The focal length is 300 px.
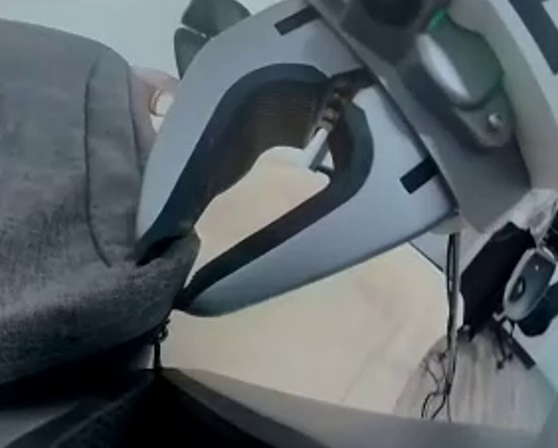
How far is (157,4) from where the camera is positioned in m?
0.803

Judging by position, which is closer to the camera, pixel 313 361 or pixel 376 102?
pixel 376 102

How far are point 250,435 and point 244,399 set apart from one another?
0.055ft

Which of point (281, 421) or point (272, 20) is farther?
point (272, 20)

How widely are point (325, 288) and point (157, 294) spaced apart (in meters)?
0.199

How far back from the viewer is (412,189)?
0.326 feet

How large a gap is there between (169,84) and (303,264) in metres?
0.539

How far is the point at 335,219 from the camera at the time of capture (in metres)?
0.100

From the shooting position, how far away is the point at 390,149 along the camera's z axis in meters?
0.100

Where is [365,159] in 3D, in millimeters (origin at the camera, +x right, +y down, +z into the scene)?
(28, -20, 102)

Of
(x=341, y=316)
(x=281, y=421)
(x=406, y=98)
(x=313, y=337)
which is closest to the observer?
(x=281, y=421)

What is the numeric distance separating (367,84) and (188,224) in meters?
0.079

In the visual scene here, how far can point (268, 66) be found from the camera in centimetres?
9.9

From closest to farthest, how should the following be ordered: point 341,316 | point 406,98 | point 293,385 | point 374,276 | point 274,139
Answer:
point 406,98 < point 274,139 < point 293,385 < point 341,316 < point 374,276

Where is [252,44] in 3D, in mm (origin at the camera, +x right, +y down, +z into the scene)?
(-5, -63, 99)

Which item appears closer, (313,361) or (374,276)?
(313,361)

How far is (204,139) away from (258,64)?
0.032 m

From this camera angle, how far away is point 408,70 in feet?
0.310

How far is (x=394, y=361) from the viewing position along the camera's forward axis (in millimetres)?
241

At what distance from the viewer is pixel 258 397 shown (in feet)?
0.281

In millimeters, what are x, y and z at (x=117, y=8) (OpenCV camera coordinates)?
(-426, -675, 706)

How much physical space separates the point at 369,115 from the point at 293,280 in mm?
58

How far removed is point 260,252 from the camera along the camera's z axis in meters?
0.101
